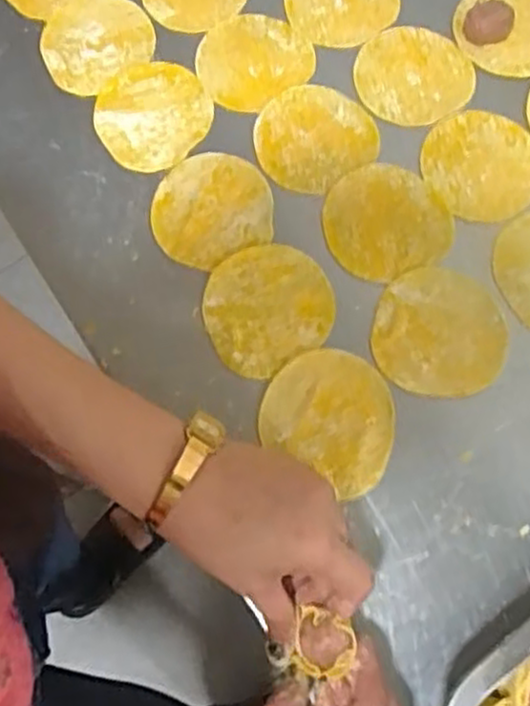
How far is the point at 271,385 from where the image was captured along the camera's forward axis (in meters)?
0.465

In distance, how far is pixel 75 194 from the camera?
0.489m

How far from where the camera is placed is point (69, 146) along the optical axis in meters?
0.492

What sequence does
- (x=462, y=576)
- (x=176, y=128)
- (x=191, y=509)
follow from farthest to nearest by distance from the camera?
(x=176, y=128)
(x=462, y=576)
(x=191, y=509)

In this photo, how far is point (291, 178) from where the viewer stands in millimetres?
493

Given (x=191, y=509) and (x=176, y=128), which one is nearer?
(x=191, y=509)

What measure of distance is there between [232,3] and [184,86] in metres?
0.082

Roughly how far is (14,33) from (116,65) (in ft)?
0.268

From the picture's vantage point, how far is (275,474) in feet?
1.258

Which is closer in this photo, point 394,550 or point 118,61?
point 394,550

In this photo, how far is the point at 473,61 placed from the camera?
0.504 m

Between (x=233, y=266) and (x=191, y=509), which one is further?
(x=233, y=266)

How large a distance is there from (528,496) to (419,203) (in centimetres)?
19.1

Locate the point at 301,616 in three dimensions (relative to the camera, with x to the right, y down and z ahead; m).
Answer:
(0.019, 0.133, 0.419)

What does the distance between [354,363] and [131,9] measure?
311mm

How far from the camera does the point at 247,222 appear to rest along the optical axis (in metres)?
0.482

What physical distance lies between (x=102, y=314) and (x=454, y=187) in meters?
0.250

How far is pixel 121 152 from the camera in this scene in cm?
49.3

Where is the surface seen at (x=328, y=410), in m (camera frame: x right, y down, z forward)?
(0.038, 0.032, 0.464)

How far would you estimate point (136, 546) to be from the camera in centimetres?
115.8

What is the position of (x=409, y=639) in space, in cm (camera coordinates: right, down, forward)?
(7.9, 15.1, 44.1)

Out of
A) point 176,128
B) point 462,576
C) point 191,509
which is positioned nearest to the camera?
point 191,509

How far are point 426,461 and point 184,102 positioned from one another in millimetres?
287
